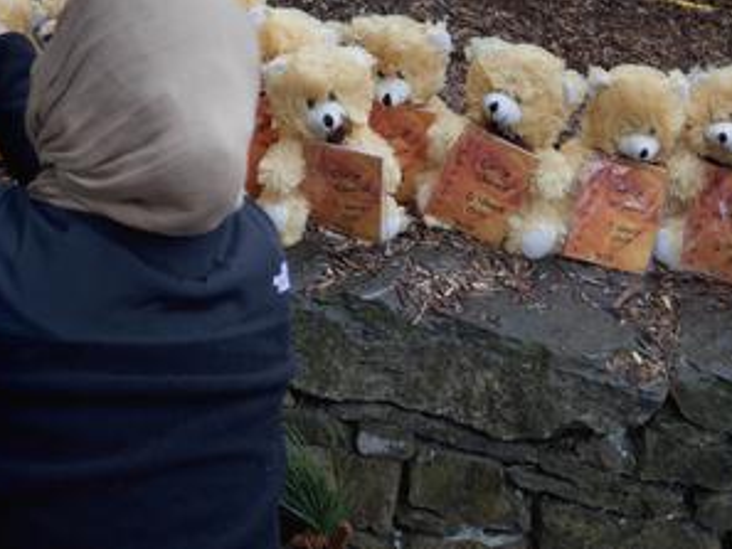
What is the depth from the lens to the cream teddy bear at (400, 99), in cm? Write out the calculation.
Edges: (350, 17), (413, 205)
Physical span across the view ≈ 38.9 cm
Span in the image = sqrt((413 - 350)^2 + (205 - 17)^2) = 198 px
Focal length ≈ 1580 px
Depth = focal length * physical span / span in the image = 1580 * 38.9 / 198 = 310.4 cm
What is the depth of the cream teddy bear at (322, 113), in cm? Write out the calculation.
Edges: (300, 46), (300, 240)
Physical span across the view ≈ 37.1 cm
Span in the image = 240 - 46 = 194 px
Depth = focal length * physical span / span in the image = 1580 * 37.1 / 194 = 302.2 cm
